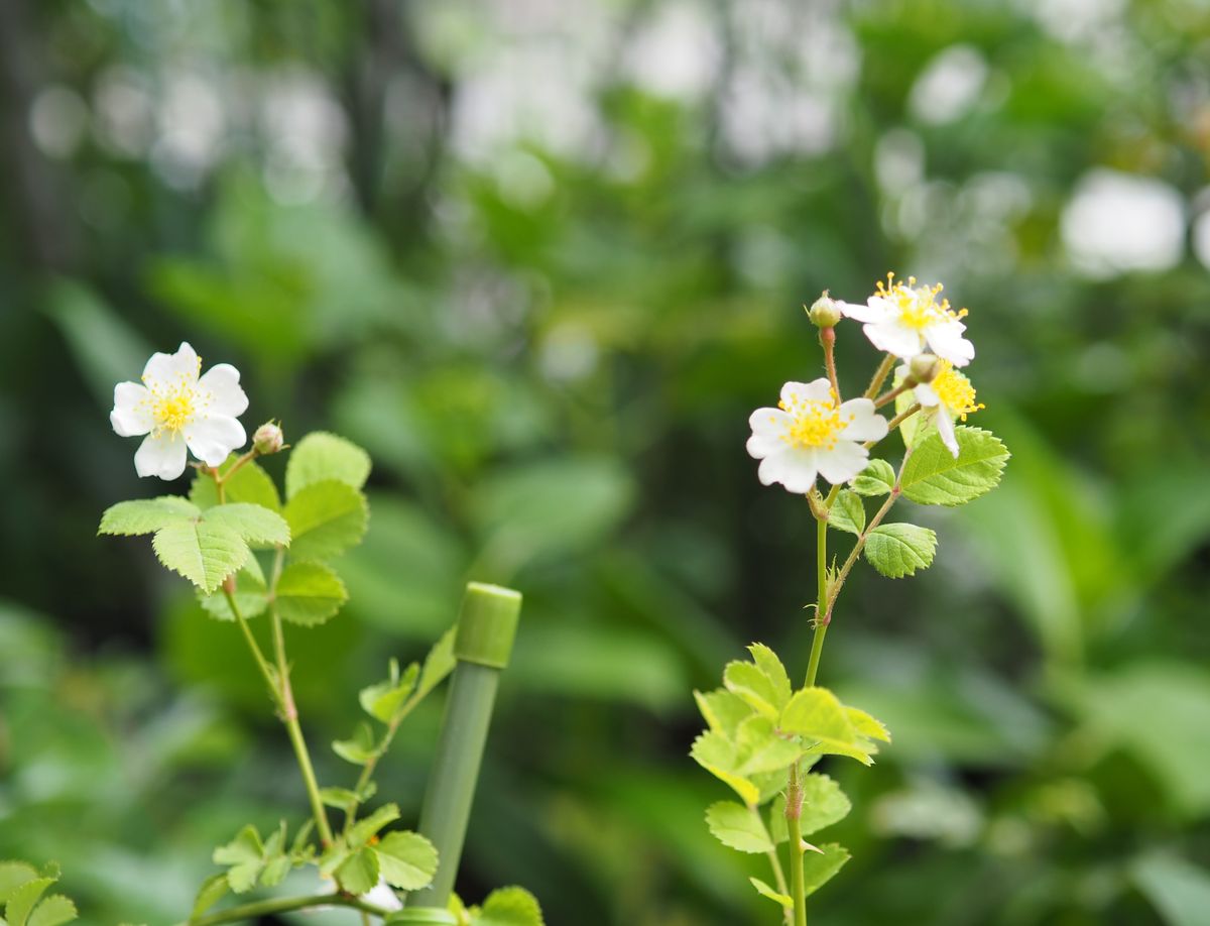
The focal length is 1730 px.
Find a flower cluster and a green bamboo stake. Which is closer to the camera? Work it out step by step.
Flower cluster: pixel (857, 422), depth ~ 28.4 cm
Green bamboo stake: pixel (466, 727), depth ~ 31.9 cm
Comparison: 28.4 < 31.9
Closer to the camera: flower cluster
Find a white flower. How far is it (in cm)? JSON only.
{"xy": [812, 436], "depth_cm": 28.7}
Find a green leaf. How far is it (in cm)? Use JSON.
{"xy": [951, 471], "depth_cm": 30.0}
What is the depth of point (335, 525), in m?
0.339
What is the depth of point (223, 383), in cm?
30.2
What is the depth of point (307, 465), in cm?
34.9
